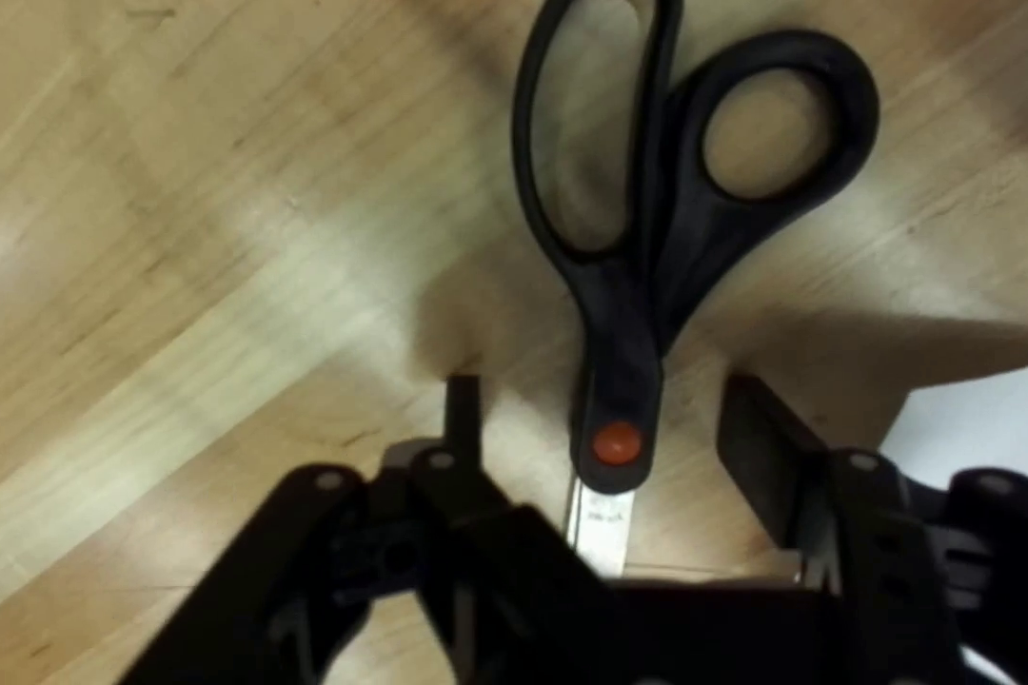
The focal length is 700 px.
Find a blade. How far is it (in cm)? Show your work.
Location: (603, 533)
Endpoints: (566, 524), (628, 532)
Size in pixels = sqrt((628 - 566)^2 + (532 - 524)^2) = 63 px
Real size ≈ 1.6 cm
Distance = focal length * real size / size in pixels = 700 * 1.6 / 63 = 17.8 cm
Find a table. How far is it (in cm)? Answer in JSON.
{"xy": [152, 313], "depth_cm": 17.7}
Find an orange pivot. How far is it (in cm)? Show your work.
Location: (617, 443)
Endpoints: (591, 443), (642, 443)
Size in pixels = 642 - 591 = 51 px
Real size ≈ 1.2 cm
Distance = focal length * real size / size in pixels = 700 * 1.2 / 51 = 16.5 cm
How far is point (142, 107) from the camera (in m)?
0.16
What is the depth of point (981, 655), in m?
0.11
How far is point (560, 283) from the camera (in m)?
0.16
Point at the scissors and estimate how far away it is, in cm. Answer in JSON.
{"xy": [624, 332], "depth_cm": 15.4}
